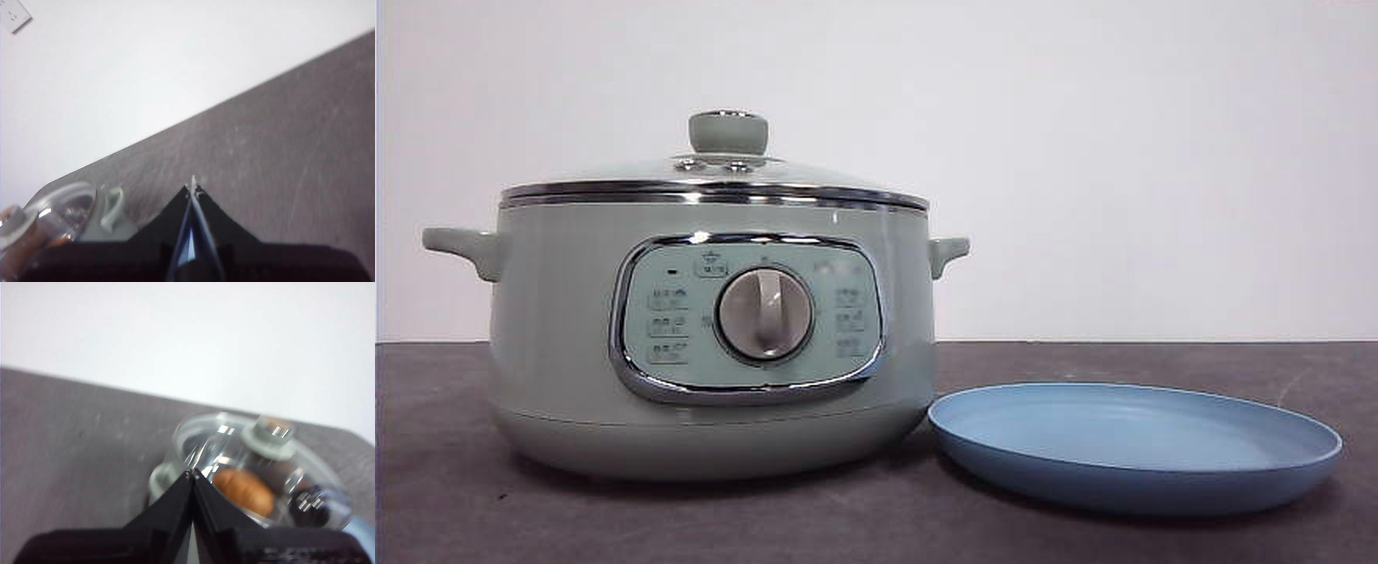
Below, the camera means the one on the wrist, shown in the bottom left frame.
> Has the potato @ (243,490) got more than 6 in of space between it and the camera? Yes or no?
Yes
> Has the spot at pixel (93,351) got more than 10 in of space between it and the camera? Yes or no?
Yes
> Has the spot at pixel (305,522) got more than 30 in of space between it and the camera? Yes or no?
No
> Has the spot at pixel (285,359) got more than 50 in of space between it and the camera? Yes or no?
No
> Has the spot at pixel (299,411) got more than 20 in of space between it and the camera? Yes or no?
Yes
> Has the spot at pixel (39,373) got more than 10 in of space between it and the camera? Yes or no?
Yes
